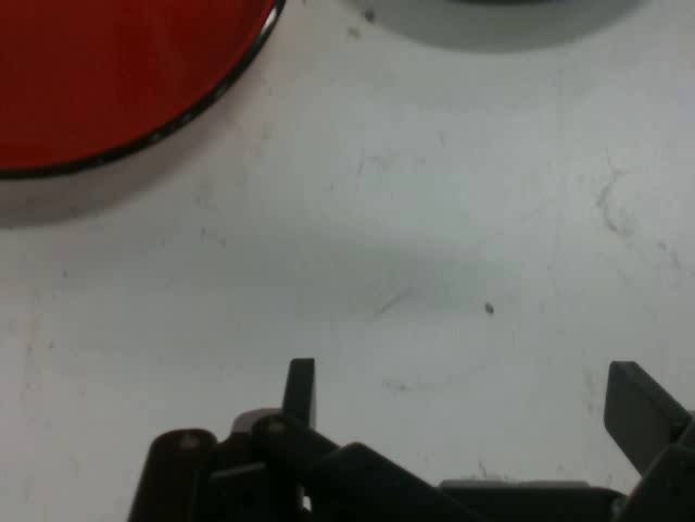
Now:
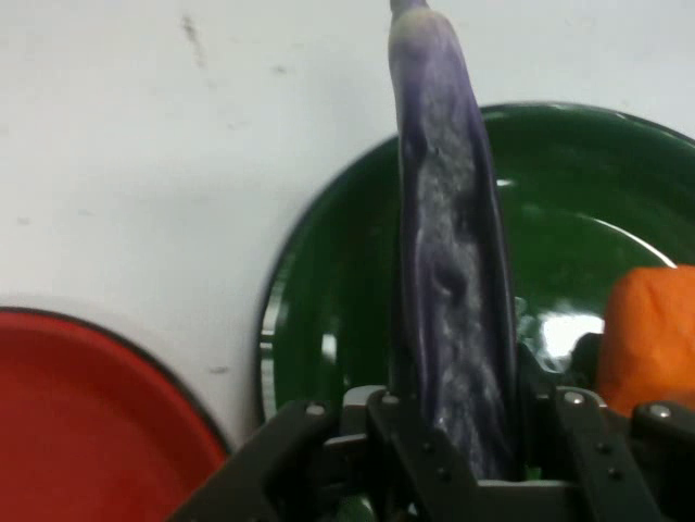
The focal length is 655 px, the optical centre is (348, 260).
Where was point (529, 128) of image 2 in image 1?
out of view
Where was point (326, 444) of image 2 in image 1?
moved
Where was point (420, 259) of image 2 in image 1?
out of view
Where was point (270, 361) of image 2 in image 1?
out of view
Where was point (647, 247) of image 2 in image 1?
out of view
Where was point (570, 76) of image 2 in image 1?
out of view
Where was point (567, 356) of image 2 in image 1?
out of view
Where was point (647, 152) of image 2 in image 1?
out of view
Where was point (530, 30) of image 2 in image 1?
out of view
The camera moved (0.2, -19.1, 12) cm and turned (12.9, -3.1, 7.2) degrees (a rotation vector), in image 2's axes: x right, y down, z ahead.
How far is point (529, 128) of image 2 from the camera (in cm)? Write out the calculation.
Same point in image 1: out of view, so can't triangulate
Depth ≈ 28.0 cm
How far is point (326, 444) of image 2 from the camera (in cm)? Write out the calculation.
Same point in image 1: it moved, so can't triangulate
Depth ≈ 12.9 cm
